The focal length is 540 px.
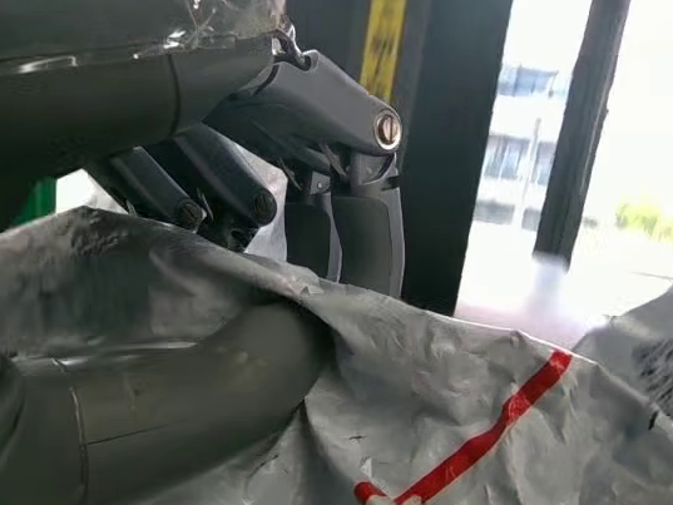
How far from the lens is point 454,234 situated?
1.125 ft

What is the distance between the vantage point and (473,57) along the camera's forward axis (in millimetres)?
315

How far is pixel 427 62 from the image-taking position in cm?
32.2

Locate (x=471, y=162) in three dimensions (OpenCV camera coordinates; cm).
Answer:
(8.3, -5.6, 33.0)

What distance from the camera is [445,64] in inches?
12.58

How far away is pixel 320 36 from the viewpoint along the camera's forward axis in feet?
1.098

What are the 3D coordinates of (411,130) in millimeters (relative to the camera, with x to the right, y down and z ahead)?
(47, -76, 334)

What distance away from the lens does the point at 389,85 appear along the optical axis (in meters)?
0.331

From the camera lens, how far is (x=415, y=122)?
0.332 meters

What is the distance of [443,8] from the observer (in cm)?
31.2

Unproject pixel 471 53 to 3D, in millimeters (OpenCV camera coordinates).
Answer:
(80, -118, 315)

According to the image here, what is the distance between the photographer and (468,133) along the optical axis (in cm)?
32.6
